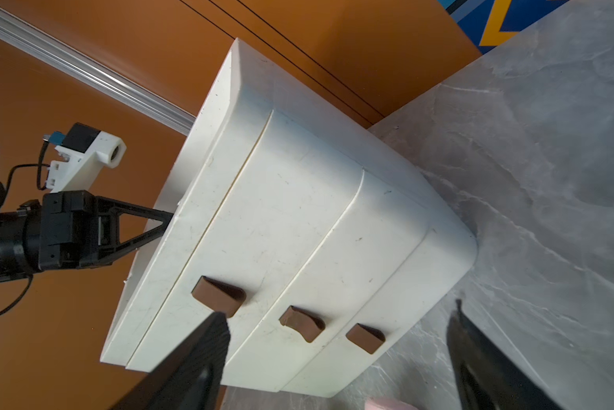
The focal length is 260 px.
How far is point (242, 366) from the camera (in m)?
0.26
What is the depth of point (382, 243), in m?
0.21
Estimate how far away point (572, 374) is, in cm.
17.2
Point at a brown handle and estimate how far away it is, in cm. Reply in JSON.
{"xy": [296, 318], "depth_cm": 22.9}
